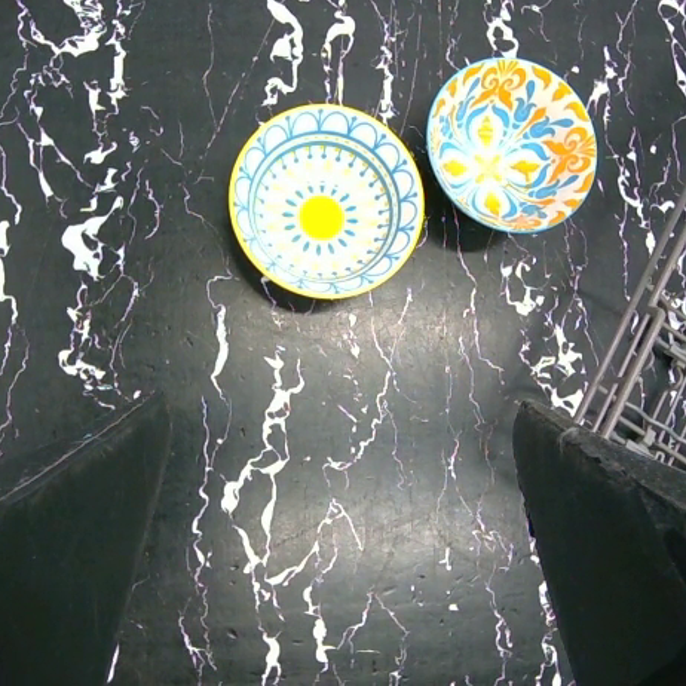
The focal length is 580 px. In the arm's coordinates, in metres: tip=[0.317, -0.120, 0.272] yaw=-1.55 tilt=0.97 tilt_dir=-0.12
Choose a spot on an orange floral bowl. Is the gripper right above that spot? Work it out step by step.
Orange floral bowl: at (510, 132)
Going straight down, the gripper lands at: (268, 392)
Gap right in the picture ≈ 0.173 m
Gap up in the picture ≈ 0.192 m
Picture right, in the arm's axes = (cos(yaw), sin(yaw)) = (cos(-1.55), sin(-1.55)) = (0.021, -1.000)
Picture up, in the arm's axes = (-sin(yaw), cos(yaw)) = (1.000, 0.021)
Move = gap right · picture right + gap up · picture up = 0.173 · (0.021, -1.000) + 0.192 · (1.000, 0.021) = (0.196, -0.169) m
Target = tip + move = (0.317, -0.120) + (0.196, -0.169) = (0.513, -0.289) m
Length of the move = √(0.196² + (-0.169)²) = 0.259 m
Lined up (within 0.02 m)? 0.259 ≥ 0.02, so no
